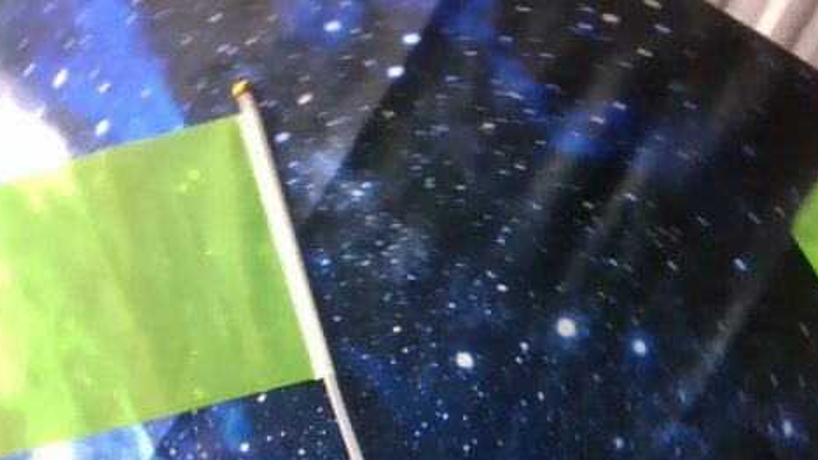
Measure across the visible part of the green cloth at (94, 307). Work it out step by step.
True size: about 13.3 cm
Endpoints: (59, 170), (125, 426)
Size in pixels = sqrt((125 - 59)^2 + (426 - 170)^2) = 264 px
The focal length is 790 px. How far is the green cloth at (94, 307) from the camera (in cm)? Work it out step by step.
Distance = focal length * true size / size in pixels = 790 * 13.3 / 264 = 39.8 cm
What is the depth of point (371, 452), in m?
0.40
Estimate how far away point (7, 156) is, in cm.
40.1
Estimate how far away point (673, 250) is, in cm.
39.3
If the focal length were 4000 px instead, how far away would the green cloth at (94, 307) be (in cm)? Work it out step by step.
Distance = focal length * true size / size in pixels = 4000 * 13.3 / 264 = 201.5 cm
